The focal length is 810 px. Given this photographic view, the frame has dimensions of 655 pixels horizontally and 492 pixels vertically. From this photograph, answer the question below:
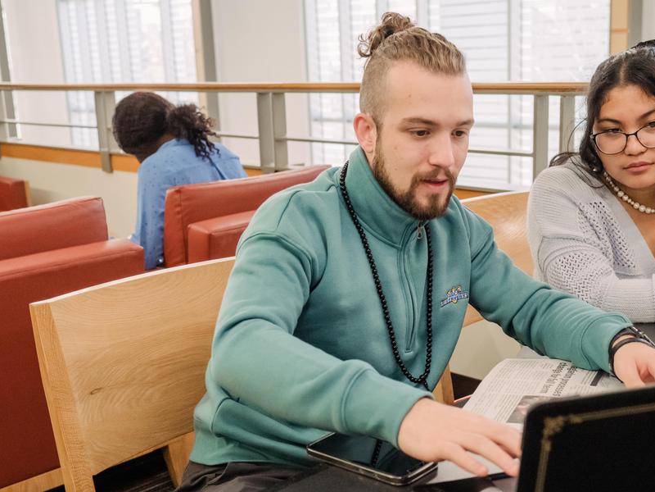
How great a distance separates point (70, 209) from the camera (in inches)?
91.7

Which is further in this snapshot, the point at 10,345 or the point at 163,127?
the point at 163,127

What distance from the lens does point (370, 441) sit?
903mm

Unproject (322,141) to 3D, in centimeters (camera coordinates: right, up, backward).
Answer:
(-2, 51, -395)

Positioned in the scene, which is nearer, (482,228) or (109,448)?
(109,448)

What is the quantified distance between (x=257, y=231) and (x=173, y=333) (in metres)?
0.22

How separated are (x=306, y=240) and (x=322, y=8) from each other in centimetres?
640

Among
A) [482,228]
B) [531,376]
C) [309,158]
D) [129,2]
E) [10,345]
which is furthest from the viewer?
[129,2]

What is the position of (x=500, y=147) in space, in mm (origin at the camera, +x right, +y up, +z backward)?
(1371, 781, -6401)

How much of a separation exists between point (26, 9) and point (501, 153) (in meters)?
7.84

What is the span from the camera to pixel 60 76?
31.9 feet

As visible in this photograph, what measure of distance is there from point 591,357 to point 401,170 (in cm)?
36

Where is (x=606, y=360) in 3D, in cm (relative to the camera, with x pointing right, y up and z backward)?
(37, -15, -108)

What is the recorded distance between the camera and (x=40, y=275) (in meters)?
2.07

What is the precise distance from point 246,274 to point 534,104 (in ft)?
7.44

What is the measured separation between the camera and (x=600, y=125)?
5.03ft

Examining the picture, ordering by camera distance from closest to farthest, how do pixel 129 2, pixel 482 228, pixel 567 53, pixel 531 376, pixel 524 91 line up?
pixel 531 376, pixel 482 228, pixel 524 91, pixel 567 53, pixel 129 2

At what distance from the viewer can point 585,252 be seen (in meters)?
1.49

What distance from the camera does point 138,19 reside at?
348 inches

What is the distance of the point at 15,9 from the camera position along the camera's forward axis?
9.46 meters

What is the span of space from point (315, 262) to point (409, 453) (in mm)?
385

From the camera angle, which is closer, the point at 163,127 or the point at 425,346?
the point at 425,346

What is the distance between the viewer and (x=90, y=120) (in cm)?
956
